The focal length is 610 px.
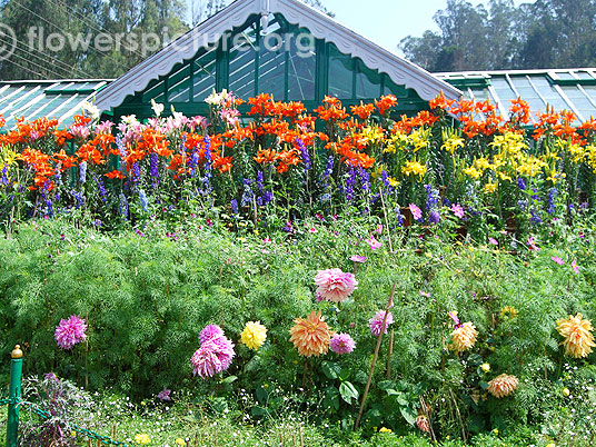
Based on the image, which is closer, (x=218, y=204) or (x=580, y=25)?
(x=218, y=204)

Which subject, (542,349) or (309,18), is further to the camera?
(309,18)

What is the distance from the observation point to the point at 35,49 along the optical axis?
32.2 metres

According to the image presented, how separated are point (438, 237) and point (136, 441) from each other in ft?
9.22

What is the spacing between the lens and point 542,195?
6.01m

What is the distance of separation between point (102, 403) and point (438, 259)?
7.30 feet

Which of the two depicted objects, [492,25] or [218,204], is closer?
[218,204]

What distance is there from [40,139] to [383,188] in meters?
3.78

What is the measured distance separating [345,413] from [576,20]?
151ft

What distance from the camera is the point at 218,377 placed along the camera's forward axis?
3.57 m

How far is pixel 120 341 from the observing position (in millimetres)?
3551

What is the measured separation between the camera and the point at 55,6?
3141cm

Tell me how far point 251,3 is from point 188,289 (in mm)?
4894

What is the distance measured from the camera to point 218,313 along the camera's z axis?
3.56 meters

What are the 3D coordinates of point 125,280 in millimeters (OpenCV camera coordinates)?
(-1024, 339, 3612)

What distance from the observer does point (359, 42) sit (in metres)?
7.28

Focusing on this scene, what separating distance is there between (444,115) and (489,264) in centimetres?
297

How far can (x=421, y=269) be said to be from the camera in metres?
3.98

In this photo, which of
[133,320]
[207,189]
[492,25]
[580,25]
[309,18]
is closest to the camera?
[133,320]

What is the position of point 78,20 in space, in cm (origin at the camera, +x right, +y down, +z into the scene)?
(-1179, -1090, 3274)

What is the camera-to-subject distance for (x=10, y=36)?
31.1 metres

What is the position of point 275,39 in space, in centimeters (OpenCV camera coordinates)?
(-29, -236, 782)

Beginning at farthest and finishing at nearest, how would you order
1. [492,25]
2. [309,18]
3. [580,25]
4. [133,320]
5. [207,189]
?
1. [492,25]
2. [580,25]
3. [309,18]
4. [207,189]
5. [133,320]
